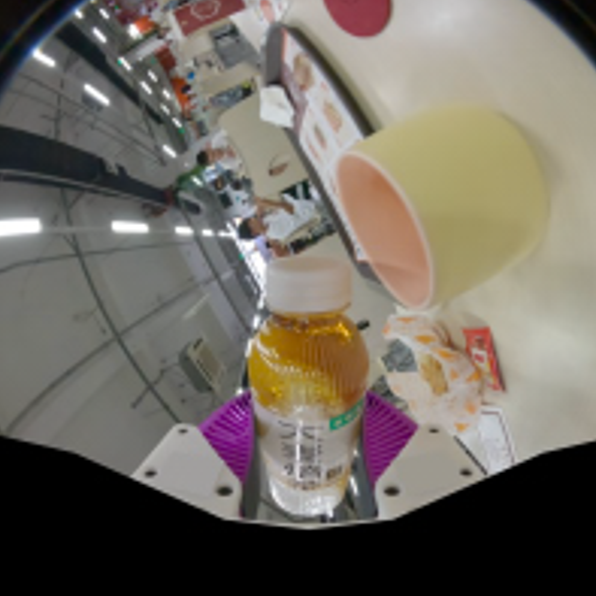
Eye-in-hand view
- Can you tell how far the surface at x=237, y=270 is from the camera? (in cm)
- approx. 820.8 cm
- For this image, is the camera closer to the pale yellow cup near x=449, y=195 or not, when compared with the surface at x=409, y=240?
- yes
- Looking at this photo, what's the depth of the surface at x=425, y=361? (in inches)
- approx. 12.5 in
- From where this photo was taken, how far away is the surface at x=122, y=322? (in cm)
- approx. 367.4 cm
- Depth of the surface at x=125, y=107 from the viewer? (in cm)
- approx. 466.9 cm
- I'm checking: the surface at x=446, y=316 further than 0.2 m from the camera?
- yes
